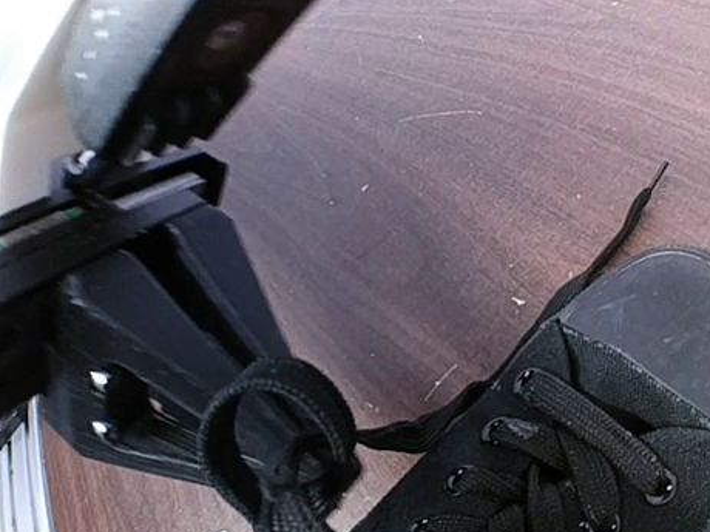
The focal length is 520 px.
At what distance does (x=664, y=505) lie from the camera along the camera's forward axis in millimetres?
99

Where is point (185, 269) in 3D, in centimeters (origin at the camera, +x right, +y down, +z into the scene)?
(-4.1, 0.0, 12.2)

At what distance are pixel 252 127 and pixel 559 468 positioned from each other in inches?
14.38

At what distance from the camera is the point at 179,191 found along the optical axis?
0.143 metres

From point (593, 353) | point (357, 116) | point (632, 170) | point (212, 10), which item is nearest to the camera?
point (212, 10)

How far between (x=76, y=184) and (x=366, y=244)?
158 mm

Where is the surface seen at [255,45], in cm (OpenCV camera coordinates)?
(-2.0, -4.5, 9.8)

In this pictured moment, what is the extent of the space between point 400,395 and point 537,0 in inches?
11.13

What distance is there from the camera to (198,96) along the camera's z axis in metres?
0.098

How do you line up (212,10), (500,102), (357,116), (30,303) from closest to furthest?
1. (212,10)
2. (30,303)
3. (500,102)
4. (357,116)

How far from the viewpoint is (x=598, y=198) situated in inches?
8.08

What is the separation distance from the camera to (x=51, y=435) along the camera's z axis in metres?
0.323

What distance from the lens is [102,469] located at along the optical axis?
0.272m

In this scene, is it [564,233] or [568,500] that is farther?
[564,233]

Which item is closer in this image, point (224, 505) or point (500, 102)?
point (224, 505)

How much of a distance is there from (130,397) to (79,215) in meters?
0.049

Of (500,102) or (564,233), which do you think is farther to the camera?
(500,102)

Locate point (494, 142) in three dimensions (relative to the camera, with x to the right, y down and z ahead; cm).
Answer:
(7.1, -6.4, 25.7)

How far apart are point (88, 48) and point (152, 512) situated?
0.232 meters

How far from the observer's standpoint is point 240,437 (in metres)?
0.111

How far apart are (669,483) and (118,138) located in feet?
0.462

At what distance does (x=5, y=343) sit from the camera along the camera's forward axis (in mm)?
94

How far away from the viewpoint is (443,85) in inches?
12.18
